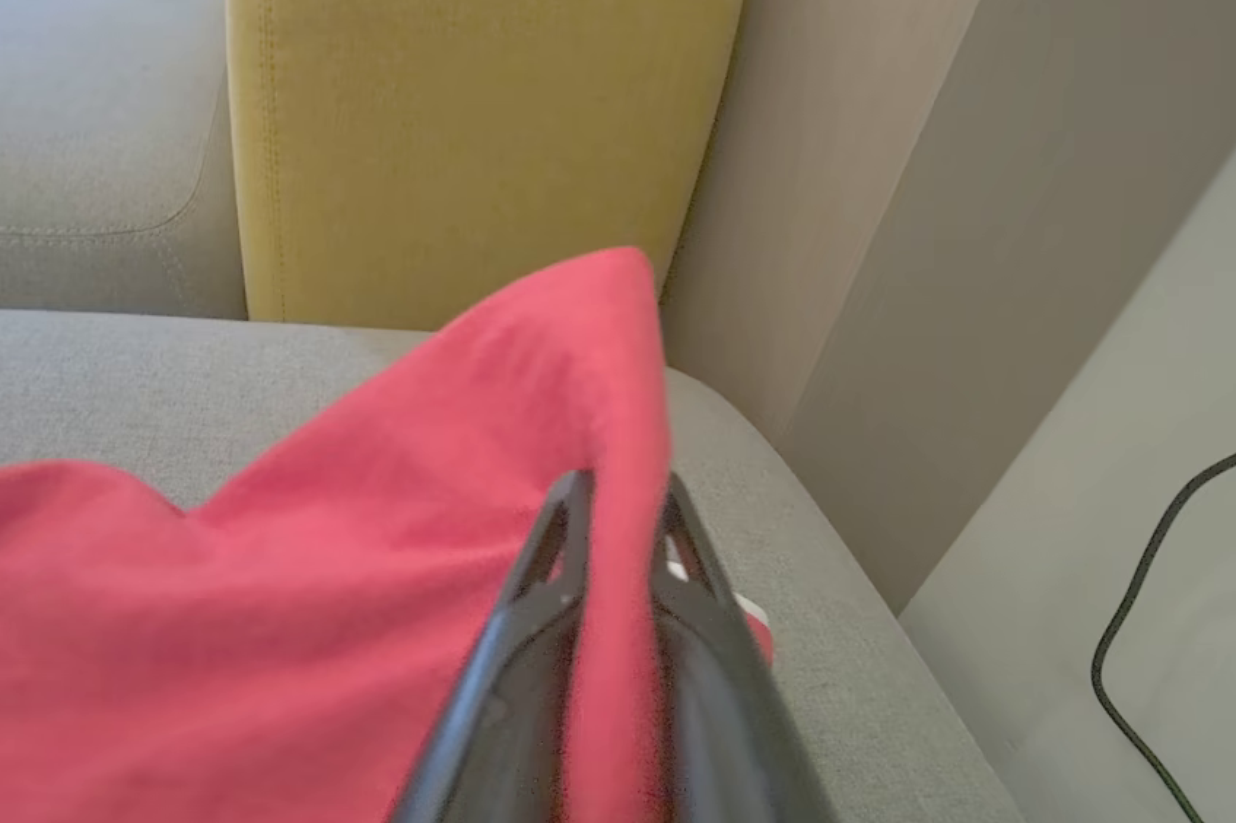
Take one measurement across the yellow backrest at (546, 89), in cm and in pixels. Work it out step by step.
Actual span ~ 29.4 cm
Opposite edges: (231, 89), (720, 89)
Apparent span = 720 - 231 = 489 px
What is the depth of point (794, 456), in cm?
46.6
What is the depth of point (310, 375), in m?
0.337
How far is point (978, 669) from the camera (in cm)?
57.5
